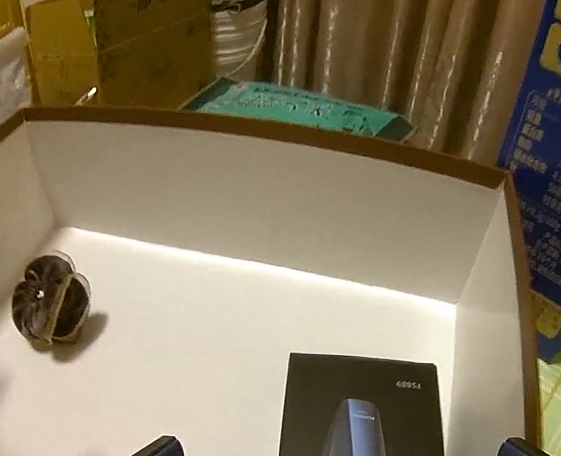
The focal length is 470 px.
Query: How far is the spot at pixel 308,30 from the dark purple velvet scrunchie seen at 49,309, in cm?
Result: 129.7
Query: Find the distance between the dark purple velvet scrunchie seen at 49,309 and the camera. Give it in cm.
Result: 26.5
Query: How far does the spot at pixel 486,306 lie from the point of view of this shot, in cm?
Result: 23.4
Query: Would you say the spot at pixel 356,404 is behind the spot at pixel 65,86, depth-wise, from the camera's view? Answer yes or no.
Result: no
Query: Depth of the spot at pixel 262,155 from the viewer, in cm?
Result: 28.6
